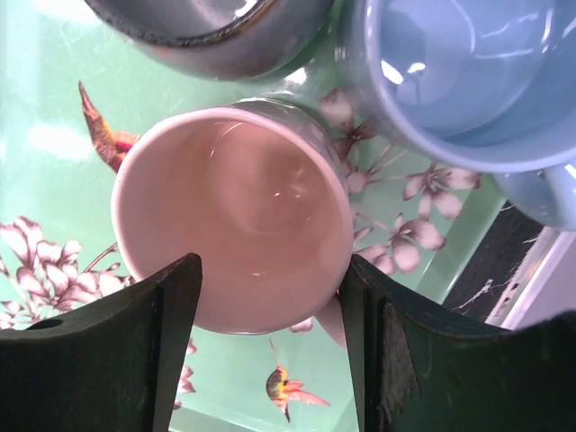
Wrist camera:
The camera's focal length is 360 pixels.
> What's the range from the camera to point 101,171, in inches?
8.7 in.
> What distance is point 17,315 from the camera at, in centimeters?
27.4 cm.
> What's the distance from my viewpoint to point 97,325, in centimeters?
7.0 cm.
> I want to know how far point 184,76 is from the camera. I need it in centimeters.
19.3 cm.
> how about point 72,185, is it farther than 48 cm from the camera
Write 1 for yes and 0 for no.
0
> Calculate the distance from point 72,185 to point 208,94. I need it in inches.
4.4 in.
